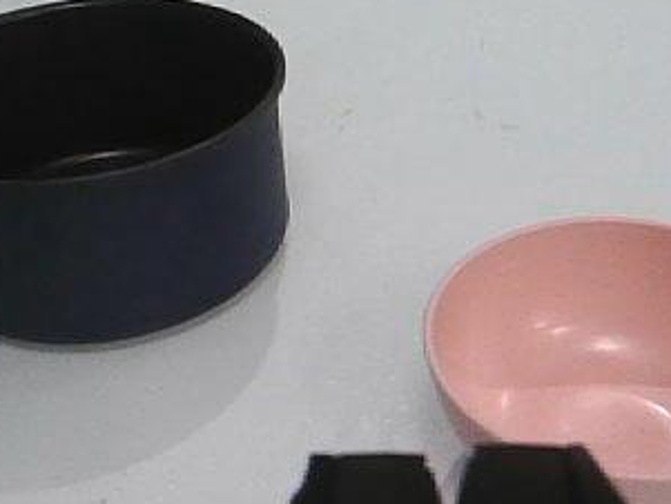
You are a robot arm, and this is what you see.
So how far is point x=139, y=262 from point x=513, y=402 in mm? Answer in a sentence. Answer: The distance is about 156 mm.
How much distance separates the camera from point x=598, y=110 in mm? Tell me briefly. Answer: Somewhere near 604 mm.
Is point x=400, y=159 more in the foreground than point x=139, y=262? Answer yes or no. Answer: No
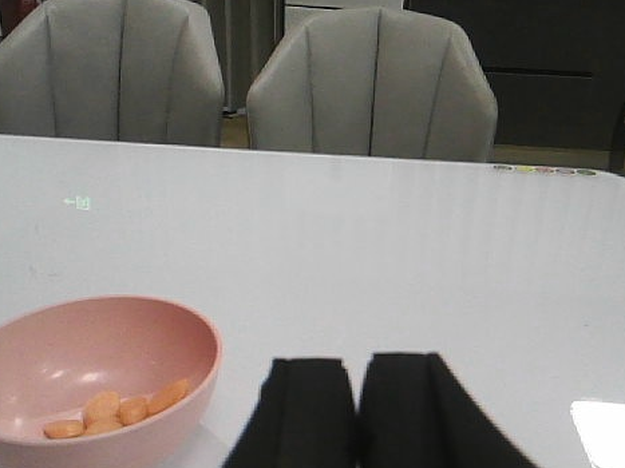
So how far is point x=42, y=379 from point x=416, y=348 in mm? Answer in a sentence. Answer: The distance is about 248 mm.
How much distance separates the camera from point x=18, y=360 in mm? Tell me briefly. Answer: Somewhere near 372 mm.
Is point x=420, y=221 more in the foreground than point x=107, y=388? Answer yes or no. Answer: No
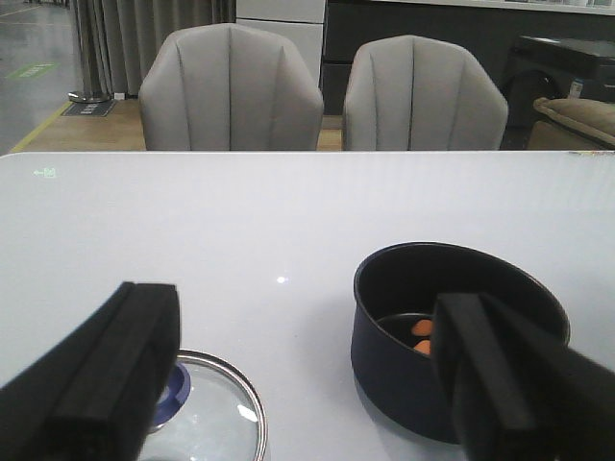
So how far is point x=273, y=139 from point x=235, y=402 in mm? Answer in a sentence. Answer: The distance is about 981 mm.
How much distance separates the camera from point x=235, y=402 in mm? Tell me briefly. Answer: Somewhere near 383 mm.
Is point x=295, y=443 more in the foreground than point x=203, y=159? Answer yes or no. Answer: Yes
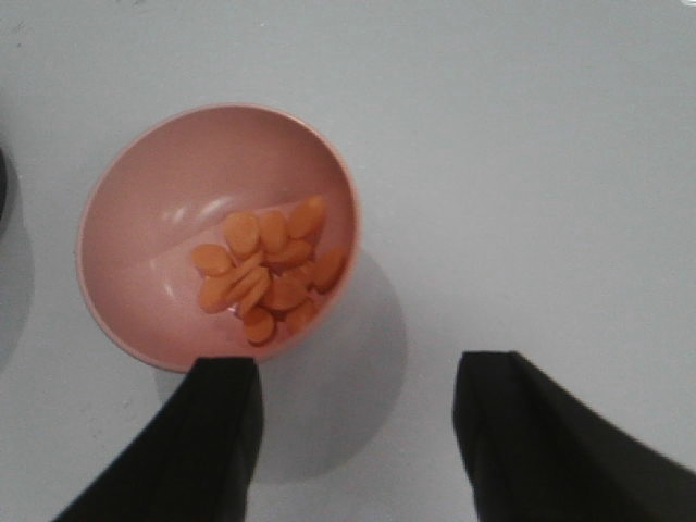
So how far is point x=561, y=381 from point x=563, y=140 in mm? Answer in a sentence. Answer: The distance is about 138 mm.
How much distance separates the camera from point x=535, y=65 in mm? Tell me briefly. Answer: Somewhere near 335 mm.
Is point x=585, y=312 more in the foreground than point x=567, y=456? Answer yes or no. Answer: No
